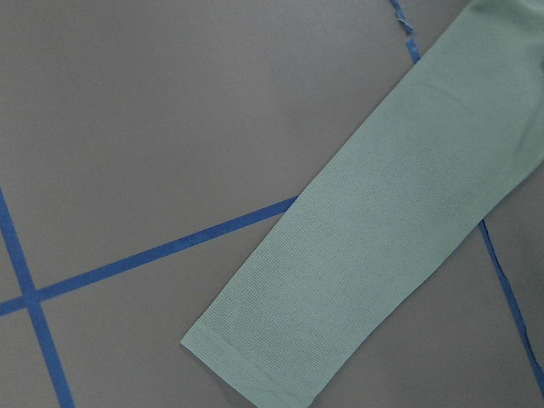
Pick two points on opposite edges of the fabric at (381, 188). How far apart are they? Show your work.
Physical size ≈ 14.3 cm
Edges: (339, 151), (451, 251)
Size in pixels = √((451 - 339)² + (251 - 151)²) = 150 px
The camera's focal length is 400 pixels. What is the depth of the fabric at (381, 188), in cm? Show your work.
Depth = focal length · physical size / size in pixels = 400 · 14.3 / 150 = 38.1 cm
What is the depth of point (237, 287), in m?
0.33
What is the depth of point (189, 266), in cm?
33.2
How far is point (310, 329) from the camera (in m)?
0.34
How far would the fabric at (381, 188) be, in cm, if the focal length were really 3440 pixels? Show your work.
Depth = focal length · physical size / size in pixels = 3440 · 14.3 / 150 = 327.9 cm
